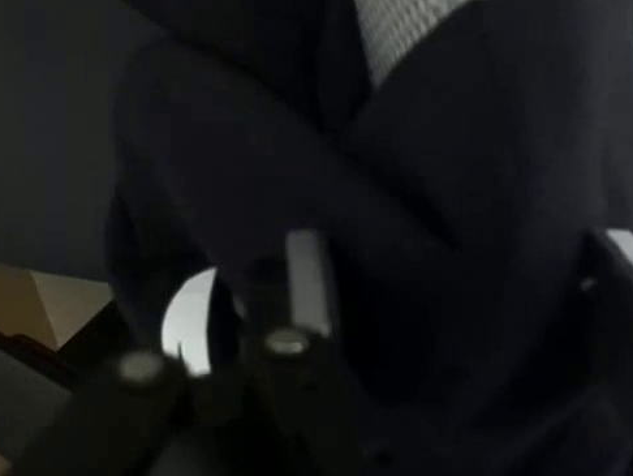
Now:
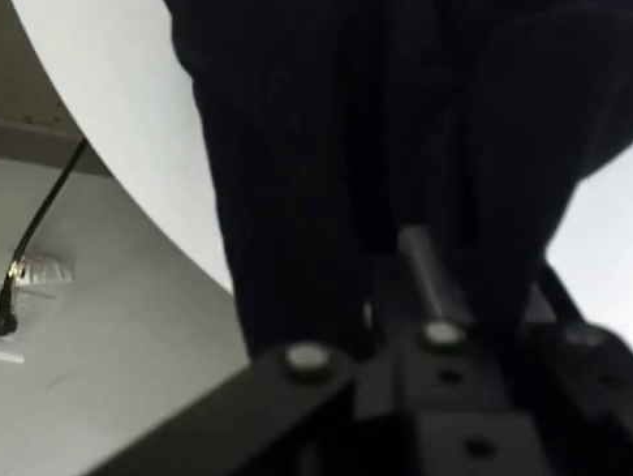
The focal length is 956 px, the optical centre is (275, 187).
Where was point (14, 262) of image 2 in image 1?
out of view
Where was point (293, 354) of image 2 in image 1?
on the gripper
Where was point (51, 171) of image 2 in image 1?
out of view
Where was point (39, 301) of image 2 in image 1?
out of view
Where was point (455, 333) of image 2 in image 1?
on the gripper
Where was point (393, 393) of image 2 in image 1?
on the gripper
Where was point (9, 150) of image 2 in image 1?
out of view
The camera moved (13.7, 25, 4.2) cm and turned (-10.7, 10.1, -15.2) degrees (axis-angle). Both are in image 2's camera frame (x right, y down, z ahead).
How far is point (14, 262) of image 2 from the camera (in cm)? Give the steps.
Match in image 1: out of view, so can't triangulate
Depth by eye: about 106.2 cm
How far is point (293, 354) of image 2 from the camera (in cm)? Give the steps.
Match in image 1: it moves with the camera, so can't triangulate
Depth by eye: about 11.9 cm
